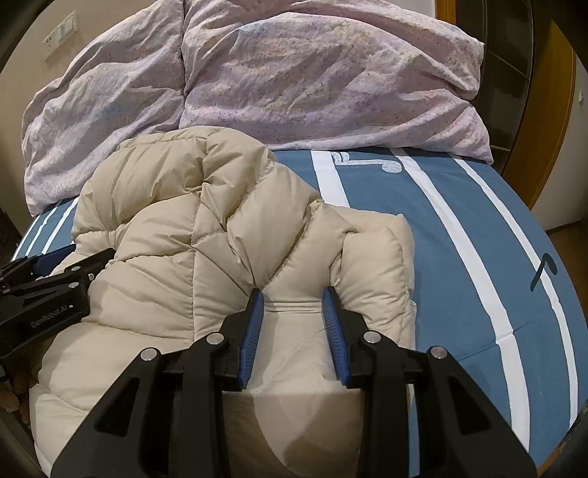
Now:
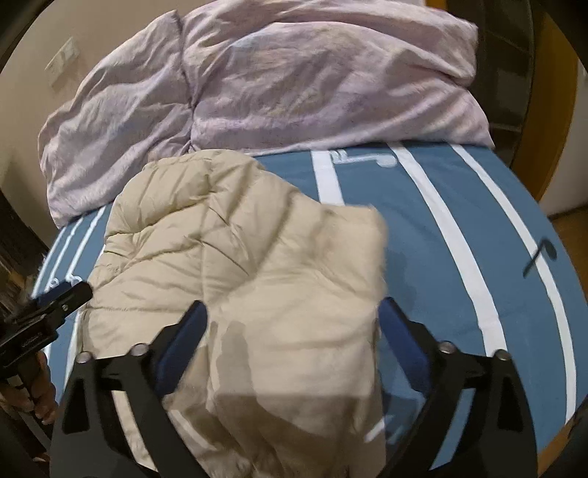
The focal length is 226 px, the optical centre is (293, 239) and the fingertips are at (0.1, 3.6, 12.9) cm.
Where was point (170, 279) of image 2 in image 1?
[146, 290]
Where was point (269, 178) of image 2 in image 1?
[283, 172]
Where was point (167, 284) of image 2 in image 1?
[141, 295]
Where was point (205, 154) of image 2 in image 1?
[198, 131]
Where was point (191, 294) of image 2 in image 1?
[174, 313]
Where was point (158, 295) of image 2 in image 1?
[129, 308]
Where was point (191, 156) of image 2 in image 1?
[179, 134]
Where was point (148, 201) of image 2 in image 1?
[122, 189]
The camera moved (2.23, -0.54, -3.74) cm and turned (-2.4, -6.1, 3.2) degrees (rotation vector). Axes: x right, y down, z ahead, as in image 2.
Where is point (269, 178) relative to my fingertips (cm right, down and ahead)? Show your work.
Same point in image 1: (283, 172)
Lens distortion: small
Without the rotation = (283, 172) rotated by (2.4, 6.1, -3.2) degrees = (303, 162)
Parallax in x = 303 - 269 = 34 px
Pixels from centre = 303 - 293 = 10 px
Depth = (focal length × move right - pixels from centre × move ahead) / parallax = (226 × 2.23 - 10 × (-3.74)) / 34 = (503.98 - (-37.4)) / 34 = 541.38 / 34 = 15.9 cm
Right of the camera = (x - centre x) × depth / focal length = (269 - 293) × 15.9 / 226 = -1.7 cm
Down from the camera = (y - centre y) × depth / focal length = (178 - 239) × 15.9 / 226 = -4.3 cm
Offset = (right, down, depth) - fingertips = (-1.7, -4.3, 15.9) - (0.1, 3.6, 12.9) = (-1.8, -7.9, 3.0) cm
If I closed now, would that point be between the fingertips? no
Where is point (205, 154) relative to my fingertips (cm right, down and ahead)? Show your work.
Same point in image 1: (198, 131)
Lens distortion: too large to triangulate
Depth by eye ≈ 17.6 cm
Right of the camera ≈ -7.6 cm
Down from the camera ≈ -7.4 cm
Offset = (right, down, depth) - fingertips = (-7.6, -7.4, 17.6) - (0.1, 3.6, 12.9) = (-7.7, -11.0, 4.7) cm
If I closed now, would that point be between the fingertips? no
